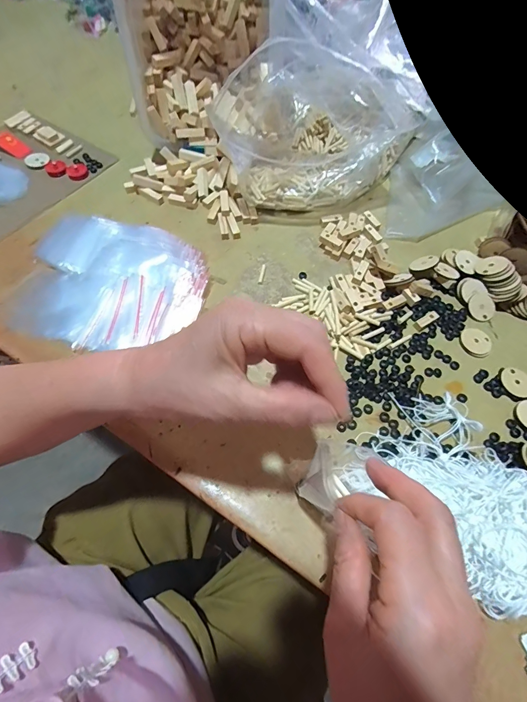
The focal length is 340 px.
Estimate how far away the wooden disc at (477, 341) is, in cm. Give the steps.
Edge pixels: (460, 342), (492, 342)
Physical size ~ 3.8 cm
Size in pixels = 492 - 460 = 32 px
Depth = focal length * physical size / size in pixels = 340 * 3.8 / 32 = 40.4 cm
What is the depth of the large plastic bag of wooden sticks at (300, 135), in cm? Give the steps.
Edge pixels: (243, 196), (369, 70)
Physical size ~ 26.2 cm
Size in pixels = sqrt((369 - 243)**2 + (196 - 70)**2) = 178 px
Depth = focal length * physical size / size in pixels = 340 * 26.2 / 178 = 50.0 cm
